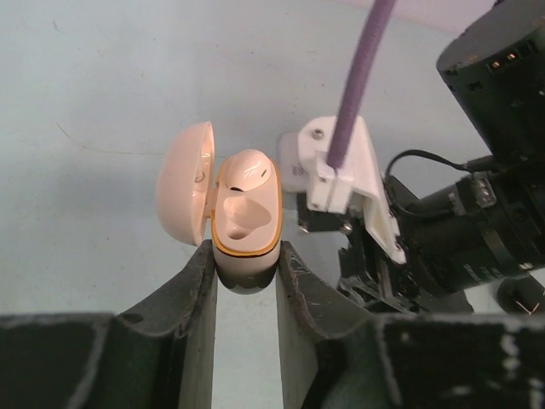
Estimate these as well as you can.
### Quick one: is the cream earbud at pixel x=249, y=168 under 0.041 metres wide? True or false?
true

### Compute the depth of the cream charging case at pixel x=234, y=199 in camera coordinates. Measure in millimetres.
It's roughly 121 millimetres from the lens.

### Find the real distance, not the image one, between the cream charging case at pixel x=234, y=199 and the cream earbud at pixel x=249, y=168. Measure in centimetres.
They're about 1.2 centimetres apart.

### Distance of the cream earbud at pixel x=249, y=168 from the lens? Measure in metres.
It's about 0.124 metres away.

